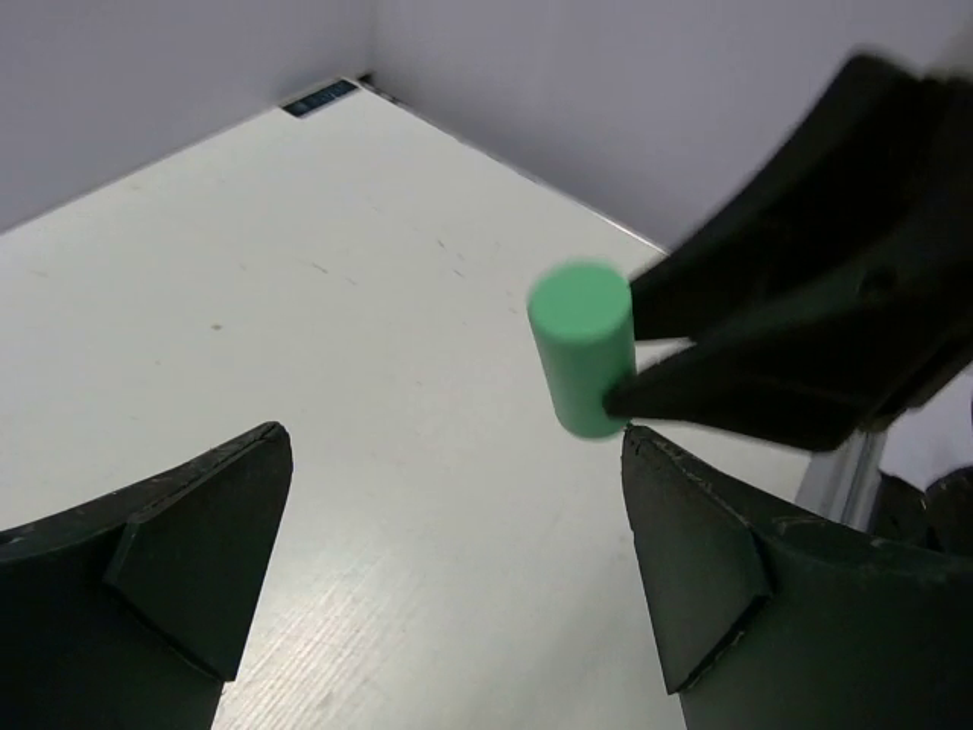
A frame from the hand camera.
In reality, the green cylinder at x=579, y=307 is three centimetres wide.
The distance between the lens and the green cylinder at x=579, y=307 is sixteen centimetres.
